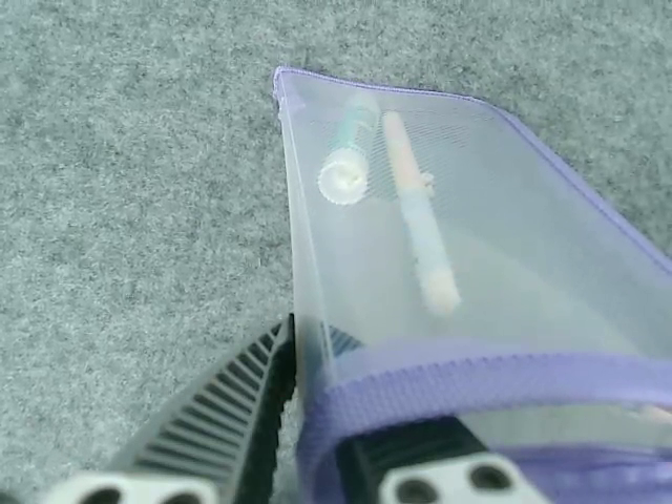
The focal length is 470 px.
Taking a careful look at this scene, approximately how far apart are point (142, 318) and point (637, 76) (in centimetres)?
31.5

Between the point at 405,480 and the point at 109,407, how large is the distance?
223 mm

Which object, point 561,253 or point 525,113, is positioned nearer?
point 561,253

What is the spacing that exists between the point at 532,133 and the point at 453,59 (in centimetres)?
6.3

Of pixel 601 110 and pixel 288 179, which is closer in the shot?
pixel 288 179

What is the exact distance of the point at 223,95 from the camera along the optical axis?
256 millimetres

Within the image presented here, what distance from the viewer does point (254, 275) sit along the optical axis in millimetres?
256

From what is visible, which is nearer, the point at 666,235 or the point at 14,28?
the point at 14,28

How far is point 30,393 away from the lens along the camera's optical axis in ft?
0.799

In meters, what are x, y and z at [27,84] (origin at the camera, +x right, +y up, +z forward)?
(-0.159, 0.087, 0.247)

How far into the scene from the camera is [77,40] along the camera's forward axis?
0.250m

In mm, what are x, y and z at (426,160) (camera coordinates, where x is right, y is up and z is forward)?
(47, 46, 238)

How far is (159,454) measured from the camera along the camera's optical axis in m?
0.080

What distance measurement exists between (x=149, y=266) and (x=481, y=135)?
0.623 feet

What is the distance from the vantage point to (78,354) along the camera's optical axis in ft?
0.808

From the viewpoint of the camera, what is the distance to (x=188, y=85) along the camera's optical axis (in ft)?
0.835

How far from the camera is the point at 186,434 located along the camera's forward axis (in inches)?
3.36
